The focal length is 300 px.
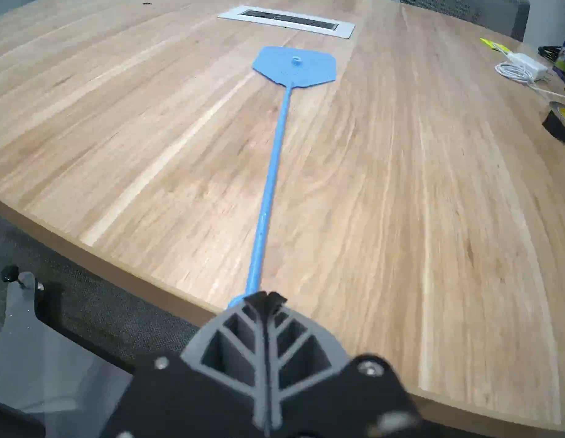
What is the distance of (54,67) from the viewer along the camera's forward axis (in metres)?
0.34

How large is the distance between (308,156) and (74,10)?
73.3 cm

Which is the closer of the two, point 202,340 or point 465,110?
point 202,340

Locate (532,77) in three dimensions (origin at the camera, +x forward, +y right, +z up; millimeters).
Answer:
(488, 472, 265)

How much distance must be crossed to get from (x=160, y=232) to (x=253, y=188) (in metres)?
0.07

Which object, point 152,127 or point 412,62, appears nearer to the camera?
point 152,127

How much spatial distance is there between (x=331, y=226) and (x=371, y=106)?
0.19m

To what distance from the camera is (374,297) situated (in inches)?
6.46

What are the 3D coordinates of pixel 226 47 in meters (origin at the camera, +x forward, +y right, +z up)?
(0.406, -0.077, 0.245)

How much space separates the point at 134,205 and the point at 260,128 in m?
0.13

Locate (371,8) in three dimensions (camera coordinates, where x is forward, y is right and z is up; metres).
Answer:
(0.723, 0.234, 0.545)

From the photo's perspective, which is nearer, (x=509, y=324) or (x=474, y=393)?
(x=474, y=393)

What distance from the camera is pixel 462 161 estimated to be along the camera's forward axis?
267mm

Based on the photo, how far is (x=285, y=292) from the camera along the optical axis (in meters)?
0.16

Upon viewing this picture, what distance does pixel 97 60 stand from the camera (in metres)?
0.35

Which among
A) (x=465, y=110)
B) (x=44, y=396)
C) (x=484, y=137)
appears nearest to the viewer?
(x=484, y=137)

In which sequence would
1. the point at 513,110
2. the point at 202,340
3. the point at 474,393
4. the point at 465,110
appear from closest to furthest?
the point at 202,340 < the point at 474,393 < the point at 465,110 < the point at 513,110

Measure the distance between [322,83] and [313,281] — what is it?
268mm

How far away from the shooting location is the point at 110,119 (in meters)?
0.26

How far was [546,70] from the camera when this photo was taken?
522 mm

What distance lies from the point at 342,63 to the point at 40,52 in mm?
460

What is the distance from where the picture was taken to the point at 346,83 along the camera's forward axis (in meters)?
0.36

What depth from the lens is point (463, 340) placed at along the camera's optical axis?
15.1 cm
